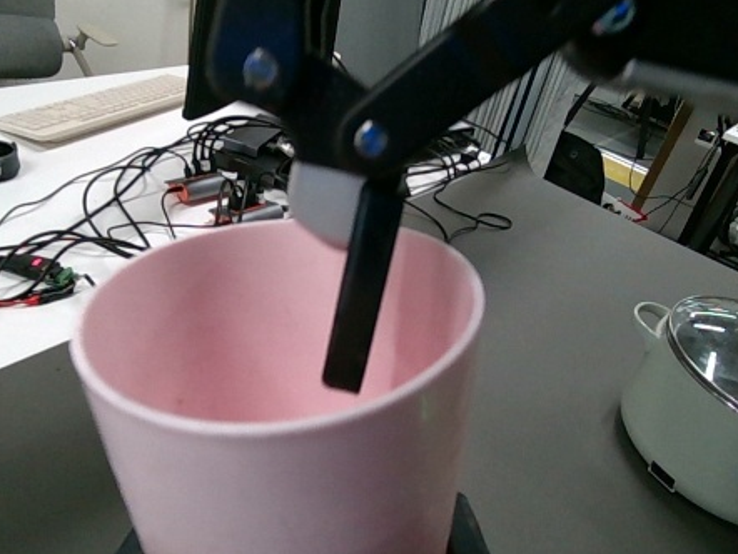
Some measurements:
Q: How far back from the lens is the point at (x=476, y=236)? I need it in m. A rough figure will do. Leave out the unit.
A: 1.06
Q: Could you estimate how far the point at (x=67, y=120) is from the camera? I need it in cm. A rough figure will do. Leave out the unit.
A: 109
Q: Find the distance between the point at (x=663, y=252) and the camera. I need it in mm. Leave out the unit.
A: 1162
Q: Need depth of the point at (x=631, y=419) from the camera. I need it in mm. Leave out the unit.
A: 712
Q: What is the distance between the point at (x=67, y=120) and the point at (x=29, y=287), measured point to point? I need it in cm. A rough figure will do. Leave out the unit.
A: 46
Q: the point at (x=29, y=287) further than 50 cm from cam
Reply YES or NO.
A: YES
